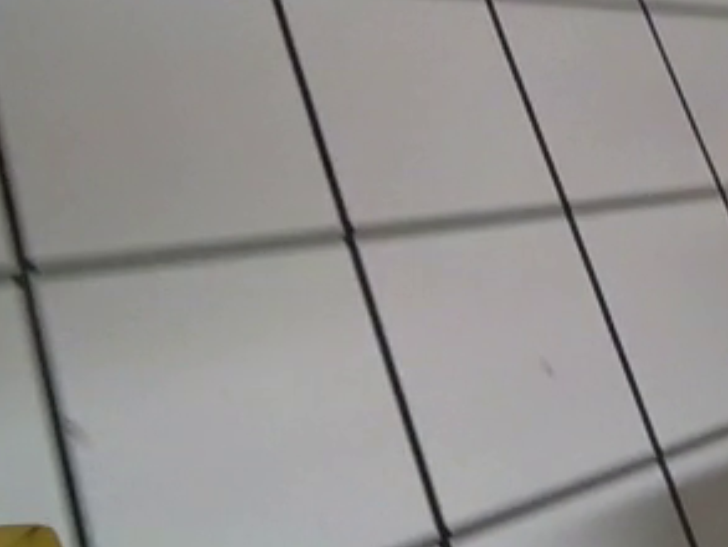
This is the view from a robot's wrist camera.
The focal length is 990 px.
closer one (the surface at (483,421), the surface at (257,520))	surface at (257,520)
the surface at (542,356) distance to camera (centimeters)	34.5
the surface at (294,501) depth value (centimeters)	28.4
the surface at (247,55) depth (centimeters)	33.3
